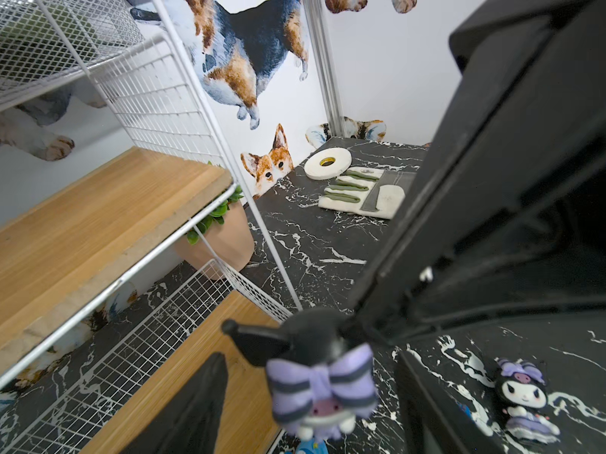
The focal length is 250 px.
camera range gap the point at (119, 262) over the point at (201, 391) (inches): 2.0
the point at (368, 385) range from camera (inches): 2.5
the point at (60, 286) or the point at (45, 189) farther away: point at (45, 189)
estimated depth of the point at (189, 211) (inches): 5.7
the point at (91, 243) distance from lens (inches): 5.7
